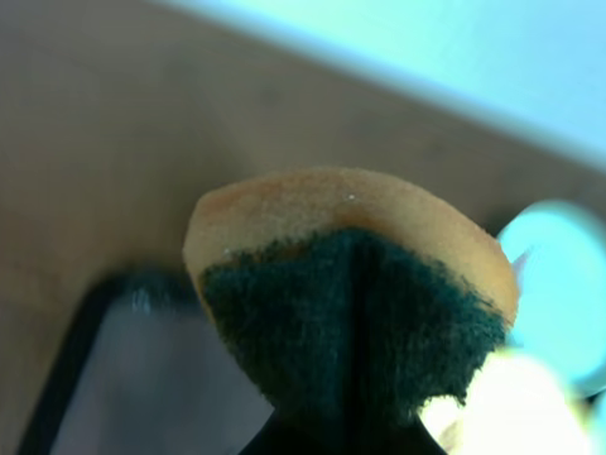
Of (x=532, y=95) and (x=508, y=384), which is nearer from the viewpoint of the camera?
(x=508, y=384)

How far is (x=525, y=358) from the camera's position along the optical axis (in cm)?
34.6

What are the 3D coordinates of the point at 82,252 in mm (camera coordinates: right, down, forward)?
(-146, 16, 288)

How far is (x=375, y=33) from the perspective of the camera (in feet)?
1.439

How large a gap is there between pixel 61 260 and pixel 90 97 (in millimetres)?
139

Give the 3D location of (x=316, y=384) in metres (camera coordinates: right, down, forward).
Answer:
(0.002, 0.024, 0.064)

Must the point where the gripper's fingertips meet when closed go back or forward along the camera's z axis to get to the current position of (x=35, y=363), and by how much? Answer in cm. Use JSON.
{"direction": "forward", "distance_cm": 15.7}

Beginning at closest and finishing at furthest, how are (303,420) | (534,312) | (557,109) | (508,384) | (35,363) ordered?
(303,420) < (35,363) < (508,384) < (534,312) < (557,109)

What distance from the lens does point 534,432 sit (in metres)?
0.322

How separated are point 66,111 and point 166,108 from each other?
72 mm

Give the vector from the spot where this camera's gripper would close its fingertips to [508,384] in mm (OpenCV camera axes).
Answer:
(166, 101, 237)

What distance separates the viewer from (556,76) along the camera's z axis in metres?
0.453

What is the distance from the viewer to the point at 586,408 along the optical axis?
1.107ft

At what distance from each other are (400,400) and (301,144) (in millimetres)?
343

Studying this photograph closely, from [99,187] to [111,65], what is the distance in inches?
4.76

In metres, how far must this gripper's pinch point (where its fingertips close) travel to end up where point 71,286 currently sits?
0.240

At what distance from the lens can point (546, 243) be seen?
0.396 meters

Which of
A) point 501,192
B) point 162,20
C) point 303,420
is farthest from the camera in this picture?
point 501,192

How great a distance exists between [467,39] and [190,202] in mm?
339

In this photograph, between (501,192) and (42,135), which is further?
(501,192)

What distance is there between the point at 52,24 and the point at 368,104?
292 mm

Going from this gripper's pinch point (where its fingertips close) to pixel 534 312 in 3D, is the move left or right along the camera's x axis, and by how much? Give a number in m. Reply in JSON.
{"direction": "right", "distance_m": 0.211}

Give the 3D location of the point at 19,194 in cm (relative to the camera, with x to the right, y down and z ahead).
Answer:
(-18.8, -2.2, 29.3)

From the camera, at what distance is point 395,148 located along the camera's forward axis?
0.426m

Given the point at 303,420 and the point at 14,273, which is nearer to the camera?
the point at 303,420

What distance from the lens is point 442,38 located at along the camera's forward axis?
43.1 centimetres

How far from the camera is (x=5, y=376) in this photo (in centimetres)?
24.5
